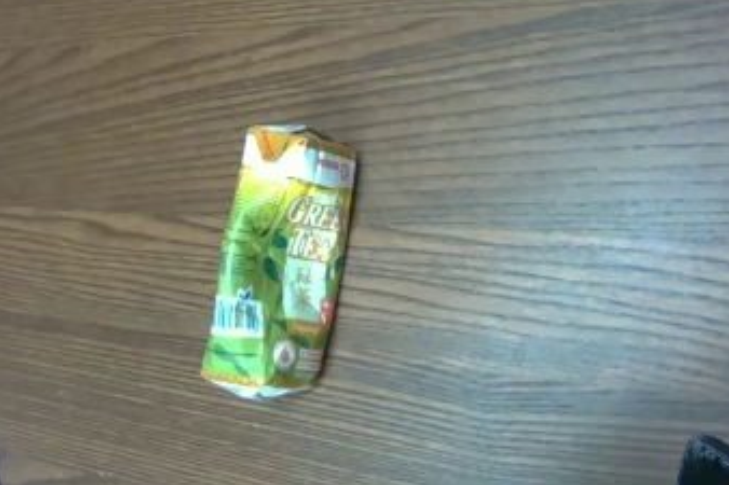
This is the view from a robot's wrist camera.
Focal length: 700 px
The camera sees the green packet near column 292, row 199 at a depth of 354 millimeters.
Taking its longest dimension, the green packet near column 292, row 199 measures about 133 millimeters.
